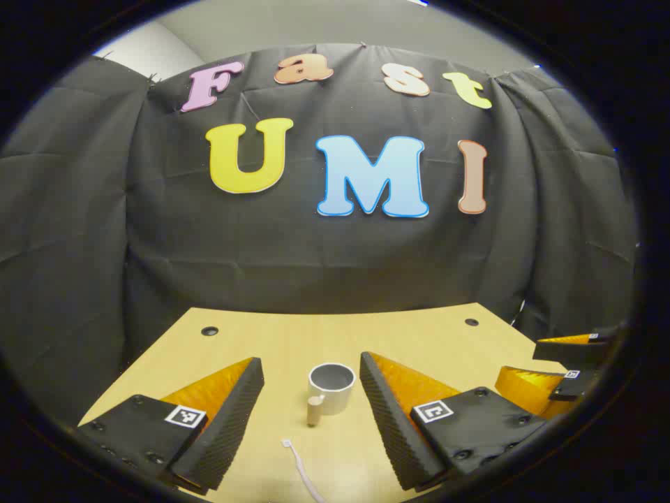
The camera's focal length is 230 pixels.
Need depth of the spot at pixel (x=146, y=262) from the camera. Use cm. 69.6 centimeters
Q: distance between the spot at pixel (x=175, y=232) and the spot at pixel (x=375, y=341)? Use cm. 85.8 centimeters
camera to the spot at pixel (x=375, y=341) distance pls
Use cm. 59.0 centimeters
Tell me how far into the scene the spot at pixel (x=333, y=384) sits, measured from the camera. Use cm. 37.2 centimeters
